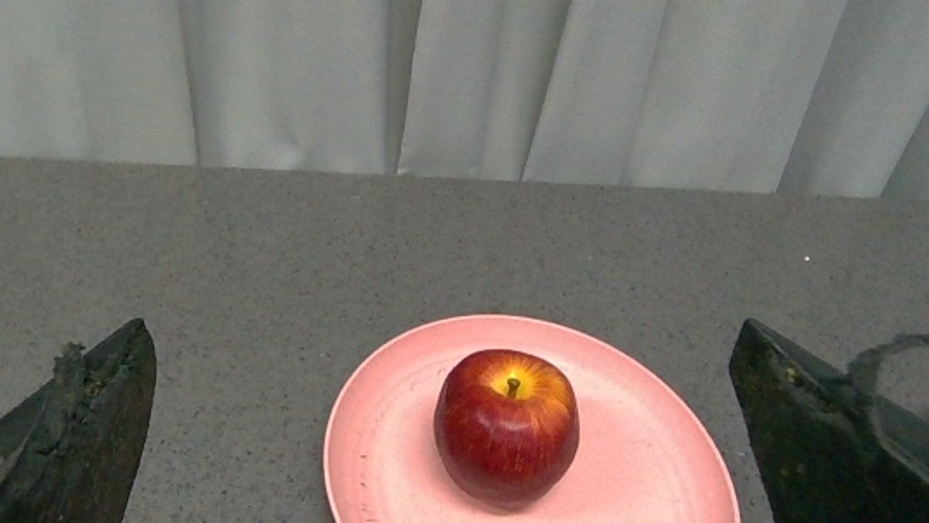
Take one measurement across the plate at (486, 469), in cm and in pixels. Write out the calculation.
True span: about 22.6 cm
Edge pixels: (325, 469), (726, 469)
Span in pixels = 726 - 325 = 401 px
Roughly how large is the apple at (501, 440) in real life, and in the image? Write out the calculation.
True span: about 8.1 cm
Edge pixels: (482, 499), (530, 354)
Span in pixels = sqrt((530 - 482)^2 + (499 - 354)^2) = 153 px
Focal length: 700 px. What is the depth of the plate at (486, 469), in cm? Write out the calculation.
Depth = focal length * true span / span in pixels = 700 * 22.6 / 401 = 39.5 cm
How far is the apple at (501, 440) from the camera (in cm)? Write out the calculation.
Depth = focal length * true span / span in pixels = 700 * 8.1 / 153 = 37.1 cm
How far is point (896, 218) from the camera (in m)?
0.695
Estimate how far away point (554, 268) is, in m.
0.589
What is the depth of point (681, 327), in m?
0.534
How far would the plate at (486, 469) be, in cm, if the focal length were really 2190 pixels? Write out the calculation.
Depth = focal length * true span / span in pixels = 2190 * 22.6 / 401 = 123.4 cm
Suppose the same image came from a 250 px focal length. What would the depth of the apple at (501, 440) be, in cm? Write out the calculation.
Depth = focal length * true span / span in pixels = 250 * 8.1 / 153 = 13.2 cm
